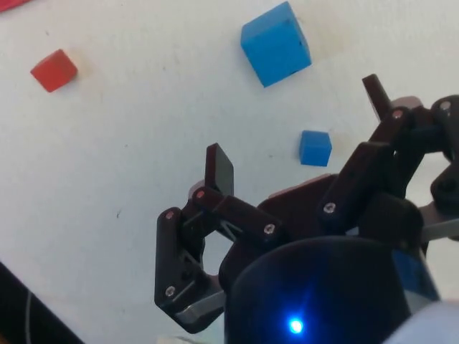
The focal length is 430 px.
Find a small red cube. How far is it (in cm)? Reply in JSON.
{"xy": [54, 71], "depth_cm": 44.2}
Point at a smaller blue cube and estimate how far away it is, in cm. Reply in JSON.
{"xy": [316, 143], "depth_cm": 47.9}
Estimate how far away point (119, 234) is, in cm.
61.9
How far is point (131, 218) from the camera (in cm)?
59.9
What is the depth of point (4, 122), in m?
0.517
